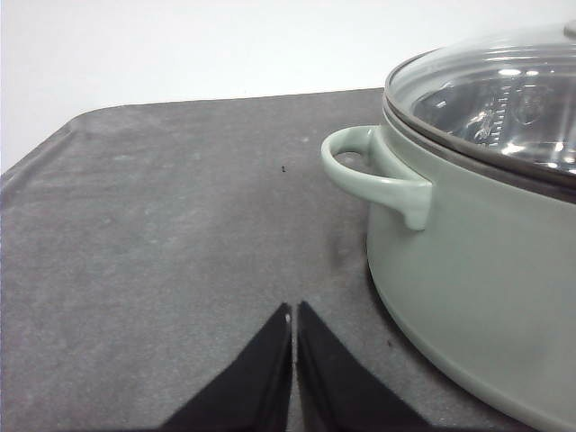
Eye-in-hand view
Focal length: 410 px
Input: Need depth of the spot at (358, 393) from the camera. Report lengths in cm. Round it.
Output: About 8 centimetres.
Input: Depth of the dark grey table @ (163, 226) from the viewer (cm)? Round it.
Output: About 39 centimetres.
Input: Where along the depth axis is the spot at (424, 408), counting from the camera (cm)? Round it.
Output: About 22 centimetres.
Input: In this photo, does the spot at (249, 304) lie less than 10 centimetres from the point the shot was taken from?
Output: No.
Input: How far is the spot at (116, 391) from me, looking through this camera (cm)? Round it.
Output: About 24 centimetres.
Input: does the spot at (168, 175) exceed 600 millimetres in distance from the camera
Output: No.
